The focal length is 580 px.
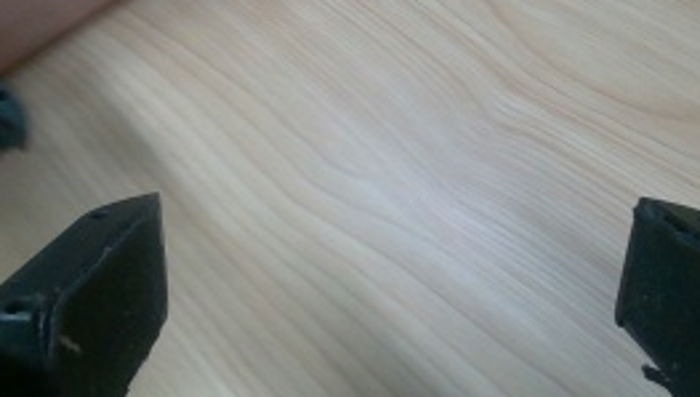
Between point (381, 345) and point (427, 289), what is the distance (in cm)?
2.2

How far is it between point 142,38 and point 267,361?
0.157 metres

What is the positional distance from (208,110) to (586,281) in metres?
0.146

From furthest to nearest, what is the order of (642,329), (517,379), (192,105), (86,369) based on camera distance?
1. (192,105)
2. (517,379)
3. (642,329)
4. (86,369)

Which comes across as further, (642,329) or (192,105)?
(192,105)

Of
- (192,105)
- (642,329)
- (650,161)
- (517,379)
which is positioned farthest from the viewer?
(192,105)

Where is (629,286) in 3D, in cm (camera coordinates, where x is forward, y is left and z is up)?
(9.3, -4.4, -1.4)

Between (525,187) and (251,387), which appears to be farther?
(525,187)

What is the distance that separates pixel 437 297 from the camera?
0.567 ft

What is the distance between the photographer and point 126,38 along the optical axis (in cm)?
25.1

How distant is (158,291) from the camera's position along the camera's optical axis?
89 millimetres

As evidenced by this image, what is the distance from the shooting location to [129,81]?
23.7 cm

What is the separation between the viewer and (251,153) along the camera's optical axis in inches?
8.24

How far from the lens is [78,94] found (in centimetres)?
23.7

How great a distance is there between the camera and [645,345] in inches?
3.55

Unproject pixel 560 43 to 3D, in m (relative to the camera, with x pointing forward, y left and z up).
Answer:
(0.218, -0.078, 0.058)

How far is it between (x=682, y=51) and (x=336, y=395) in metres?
0.169

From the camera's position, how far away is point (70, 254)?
7.3cm

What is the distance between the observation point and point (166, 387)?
0.169 m

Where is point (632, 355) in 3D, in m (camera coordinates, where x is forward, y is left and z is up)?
(0.157, -0.076, -0.042)

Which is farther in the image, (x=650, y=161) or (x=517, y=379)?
(x=650, y=161)

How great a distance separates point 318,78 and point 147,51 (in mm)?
79

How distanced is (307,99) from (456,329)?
10.3cm
